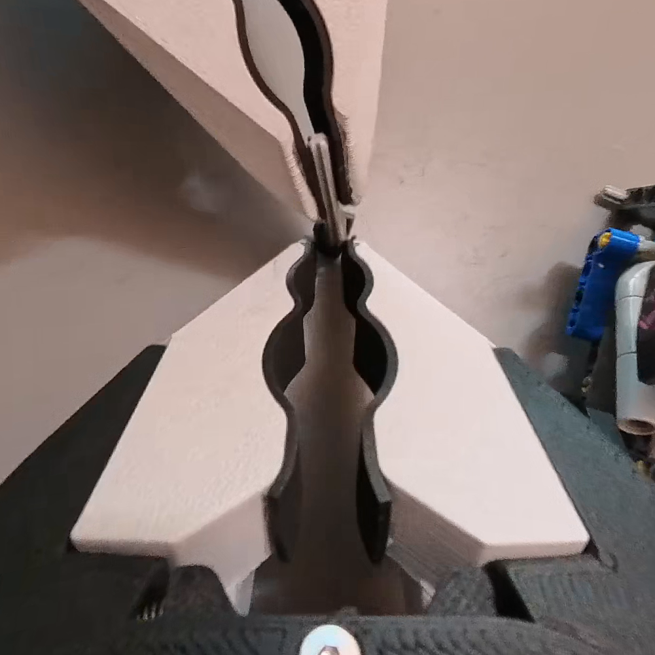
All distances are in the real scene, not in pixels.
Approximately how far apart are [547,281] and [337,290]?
68 millimetres

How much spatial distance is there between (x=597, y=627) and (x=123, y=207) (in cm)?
14.7

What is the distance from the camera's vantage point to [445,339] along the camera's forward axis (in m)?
0.096

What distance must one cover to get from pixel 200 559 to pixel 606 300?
0.435 feet

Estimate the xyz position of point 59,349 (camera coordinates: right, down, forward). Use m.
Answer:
(-0.073, 0.005, 0.145)

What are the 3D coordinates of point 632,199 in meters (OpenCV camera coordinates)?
(0.098, -0.042, 0.166)

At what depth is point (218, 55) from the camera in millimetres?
94

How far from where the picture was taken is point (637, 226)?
173 mm

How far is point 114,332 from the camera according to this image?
0.147 m

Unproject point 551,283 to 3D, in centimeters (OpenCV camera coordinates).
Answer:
(7.1, -1.5, 16.7)

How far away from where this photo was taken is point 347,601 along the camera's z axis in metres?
0.143

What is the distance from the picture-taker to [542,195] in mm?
172

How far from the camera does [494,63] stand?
0.179 metres

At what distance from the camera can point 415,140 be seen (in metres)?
0.170

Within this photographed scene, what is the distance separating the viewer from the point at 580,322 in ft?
0.495
